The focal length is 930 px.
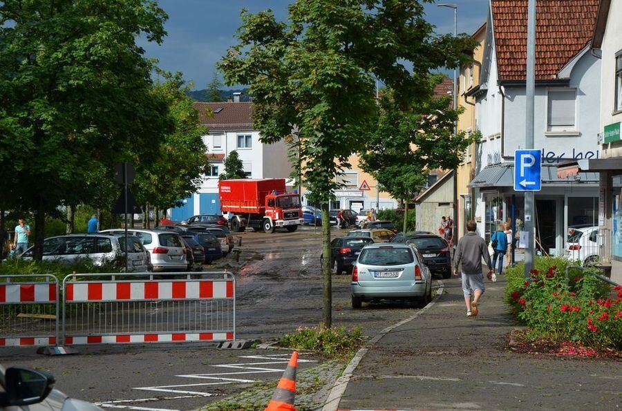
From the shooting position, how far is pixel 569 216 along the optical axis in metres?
35.4

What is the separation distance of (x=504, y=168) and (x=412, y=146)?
2373 cm

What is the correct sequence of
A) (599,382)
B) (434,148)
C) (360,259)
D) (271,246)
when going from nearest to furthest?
1. (599,382)
2. (360,259)
3. (434,148)
4. (271,246)

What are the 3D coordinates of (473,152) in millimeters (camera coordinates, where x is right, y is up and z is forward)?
(7723, 2525, 44281)

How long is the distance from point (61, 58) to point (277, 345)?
1116 cm

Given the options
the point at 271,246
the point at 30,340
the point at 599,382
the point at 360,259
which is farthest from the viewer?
the point at 271,246

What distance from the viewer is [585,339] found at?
12.3m

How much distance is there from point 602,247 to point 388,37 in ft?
40.9

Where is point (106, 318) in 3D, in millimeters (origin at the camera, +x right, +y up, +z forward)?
(-3079, -1699, 14070)

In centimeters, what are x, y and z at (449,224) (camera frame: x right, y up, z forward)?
(714, -100, 4806)

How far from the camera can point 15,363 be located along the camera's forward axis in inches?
487

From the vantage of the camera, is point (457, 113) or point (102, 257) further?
point (457, 113)

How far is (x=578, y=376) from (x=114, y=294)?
6888 mm

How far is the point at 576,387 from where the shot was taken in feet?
31.7

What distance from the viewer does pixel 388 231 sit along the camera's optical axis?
4838 cm

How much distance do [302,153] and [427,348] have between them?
11.5ft

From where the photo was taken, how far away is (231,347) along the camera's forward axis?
13852 mm

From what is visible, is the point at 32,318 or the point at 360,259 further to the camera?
the point at 360,259

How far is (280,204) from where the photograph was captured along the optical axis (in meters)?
70.3

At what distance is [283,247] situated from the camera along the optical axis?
5397 centimetres

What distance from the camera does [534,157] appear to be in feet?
55.9

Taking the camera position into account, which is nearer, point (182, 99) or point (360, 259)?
point (360, 259)

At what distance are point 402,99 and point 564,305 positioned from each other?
4.86 meters
